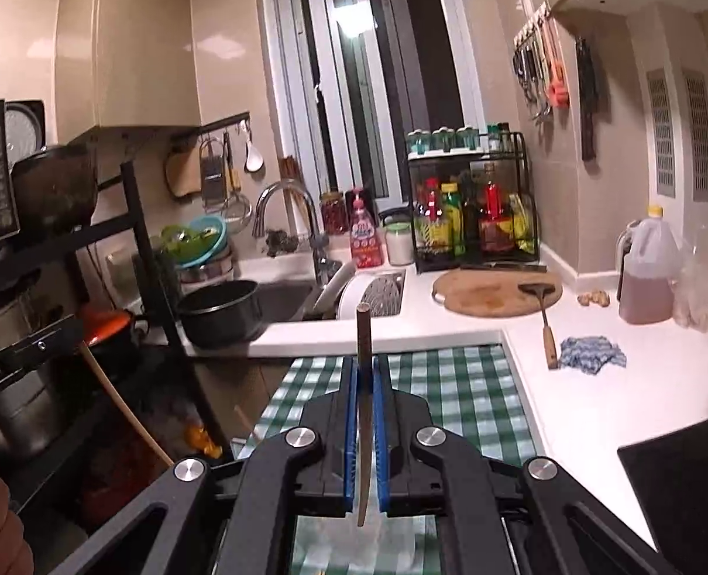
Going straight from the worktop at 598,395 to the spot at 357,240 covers 36.9 inches.
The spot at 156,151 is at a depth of 49.6 inches.
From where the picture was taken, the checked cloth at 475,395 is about 24.2 inches away.
